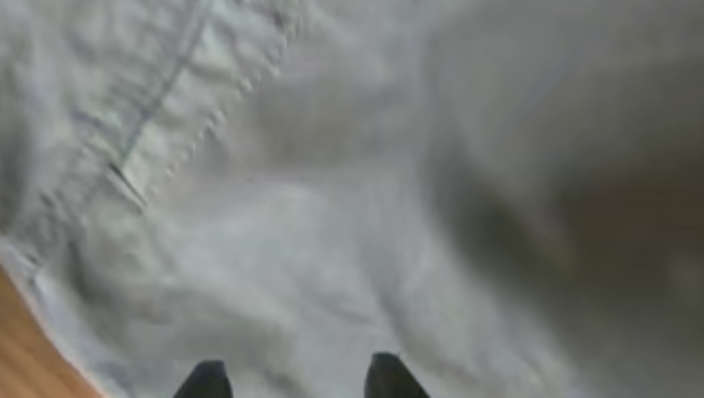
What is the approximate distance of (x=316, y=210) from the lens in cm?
17.7

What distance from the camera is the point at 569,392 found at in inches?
5.96

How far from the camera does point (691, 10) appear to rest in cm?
14.3

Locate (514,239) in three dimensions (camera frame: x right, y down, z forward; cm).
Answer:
(3.4, 0.8, 15.7)

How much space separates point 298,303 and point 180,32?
0.263ft

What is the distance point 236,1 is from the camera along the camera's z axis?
18.7 cm

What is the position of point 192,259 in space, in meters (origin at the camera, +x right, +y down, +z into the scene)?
(-0.043, 0.016, 0.191)

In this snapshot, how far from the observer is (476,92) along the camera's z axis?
0.161 metres

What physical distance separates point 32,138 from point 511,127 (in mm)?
141

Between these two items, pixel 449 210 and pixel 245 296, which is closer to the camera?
pixel 449 210

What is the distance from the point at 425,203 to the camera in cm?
16.5

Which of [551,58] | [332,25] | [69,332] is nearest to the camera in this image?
[551,58]

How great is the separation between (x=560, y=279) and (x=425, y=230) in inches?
1.20

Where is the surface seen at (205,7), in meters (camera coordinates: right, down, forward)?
(-0.040, -0.052, 0.191)

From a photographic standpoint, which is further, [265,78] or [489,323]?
[265,78]

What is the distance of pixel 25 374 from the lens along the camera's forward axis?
0.725 ft

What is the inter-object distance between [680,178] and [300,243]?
8.5 centimetres

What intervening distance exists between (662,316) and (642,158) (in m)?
0.030

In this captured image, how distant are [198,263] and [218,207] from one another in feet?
0.052

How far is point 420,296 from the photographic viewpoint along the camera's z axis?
0.165 m

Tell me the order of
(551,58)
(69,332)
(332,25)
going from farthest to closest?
(69,332) > (332,25) > (551,58)

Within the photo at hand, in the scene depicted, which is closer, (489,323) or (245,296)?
(489,323)

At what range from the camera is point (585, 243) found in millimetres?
151
